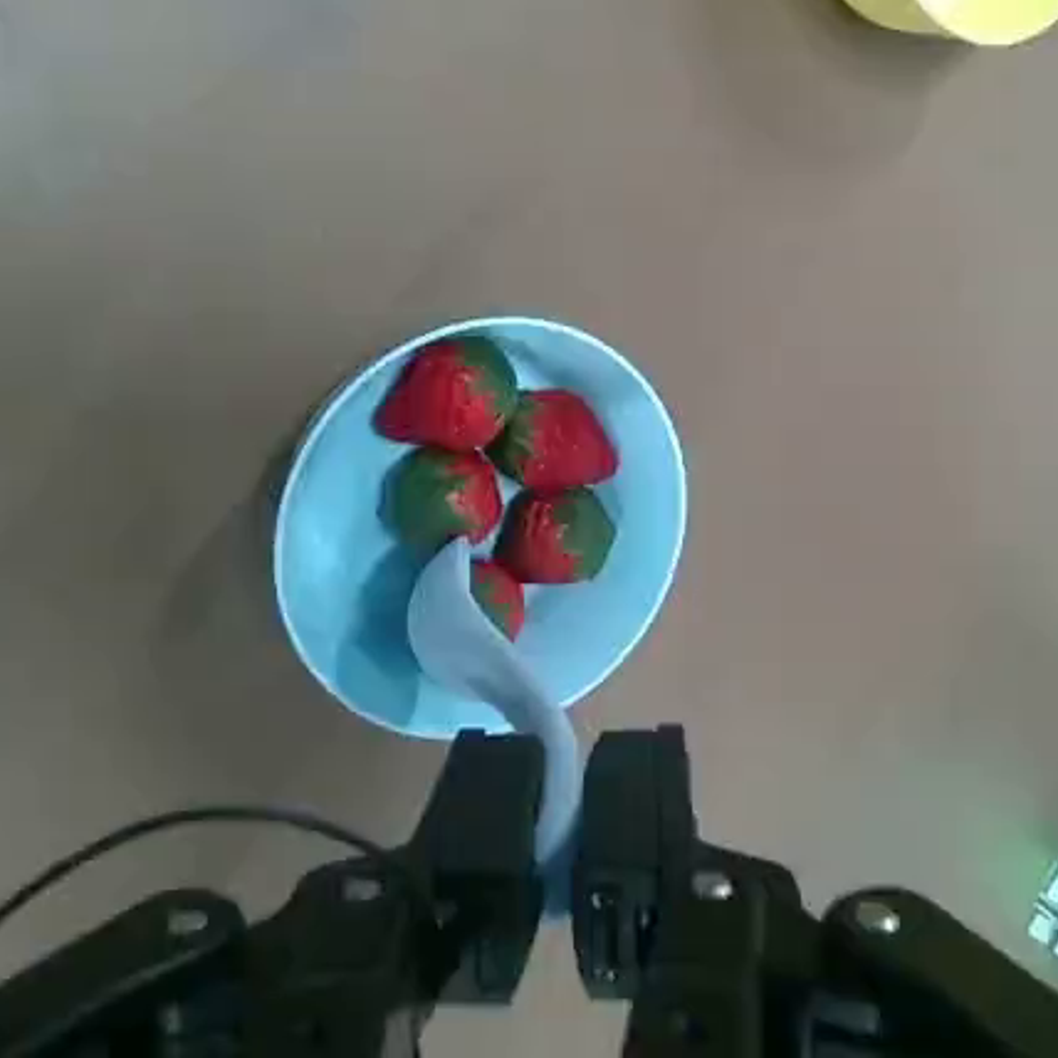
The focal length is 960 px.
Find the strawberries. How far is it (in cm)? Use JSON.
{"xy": [505, 465], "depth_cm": 27.6}
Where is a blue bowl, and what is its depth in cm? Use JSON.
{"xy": [339, 589], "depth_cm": 27.1}
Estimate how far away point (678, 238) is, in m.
0.322
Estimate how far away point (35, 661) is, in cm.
25.1
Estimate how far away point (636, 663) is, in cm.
35.4
